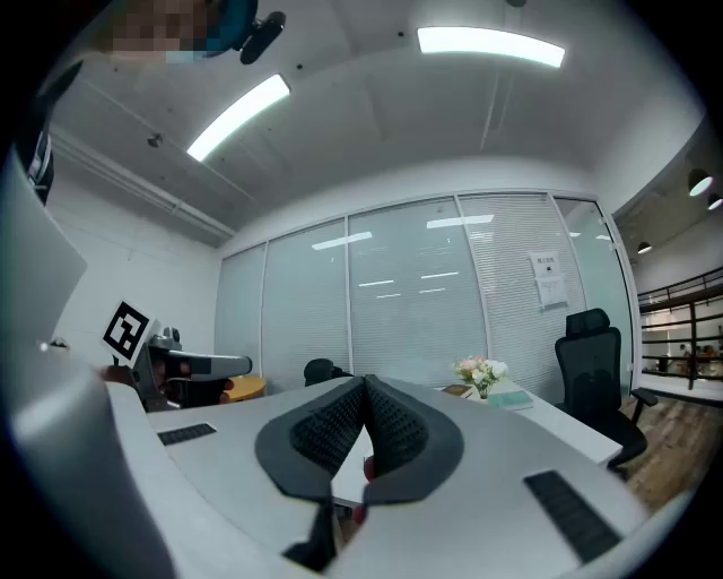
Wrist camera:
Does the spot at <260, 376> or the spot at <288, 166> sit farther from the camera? the spot at <288, 166>
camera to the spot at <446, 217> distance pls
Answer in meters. approx. 1.48 m
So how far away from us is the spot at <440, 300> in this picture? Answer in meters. approx. 1.35 m
